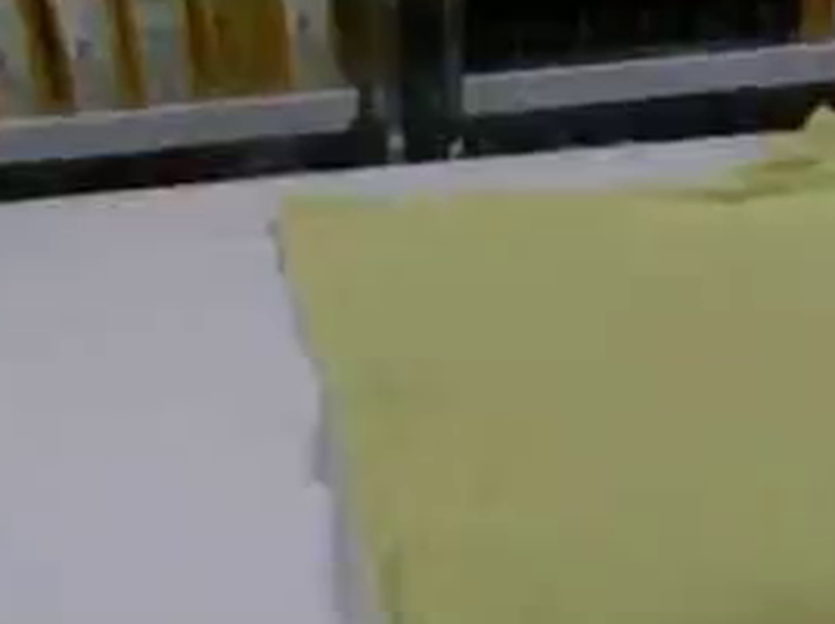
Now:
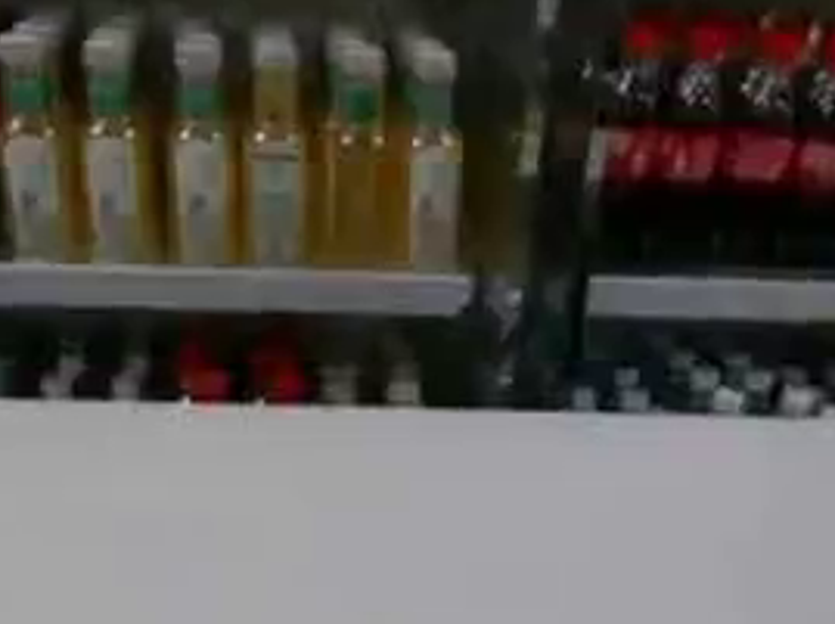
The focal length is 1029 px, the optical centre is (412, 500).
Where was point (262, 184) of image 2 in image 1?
[144, 24]
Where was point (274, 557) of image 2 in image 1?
[175, 285]
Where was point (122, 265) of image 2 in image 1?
[19, 119]
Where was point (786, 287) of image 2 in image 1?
[652, 63]
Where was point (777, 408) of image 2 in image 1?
hidden
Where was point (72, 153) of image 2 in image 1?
out of view
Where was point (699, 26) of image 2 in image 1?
out of view
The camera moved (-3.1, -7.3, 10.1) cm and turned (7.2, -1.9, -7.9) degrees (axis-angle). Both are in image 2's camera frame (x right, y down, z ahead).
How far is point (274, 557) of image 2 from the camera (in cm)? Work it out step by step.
In image 1: (175, 285)
Lens distortion: small
With the camera's turn undone = (175, 285) rotated by (-7.2, 1.9, 7.9) degrees = (237, 391)
Shift in y = 391 - 557 = -166 px
Pixels from centre = 391 - 500 = -109 px
Depth = (focal length * move down - pixels from centre * move ahead) / shift = (1029 * (-7.3) - (-109) * 10.1) / (-166) = (-7511.7 - (-1100.9)) / (-166) = -6410.8 / (-166) = 38.6 cm
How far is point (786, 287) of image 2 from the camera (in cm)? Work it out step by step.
In image 1: (652, 63)
Lens distortion: small
With the camera's turn undone = (652, 63) rotated by (-7.2, 1.9, 7.9) degrees = (725, 243)
Shift in x = 725 - 786 = -61 px
Pixels from centre = 725 - 412 = 313 px
Depth = (focal length * move right - pixels from centre * move ahead) / shift = (1029 * (-3.1) - 313 * 10.1) / (-61) = (-3189.9 - 3161.3) / (-61) = -6351.2 / (-61) = 104.1 cm
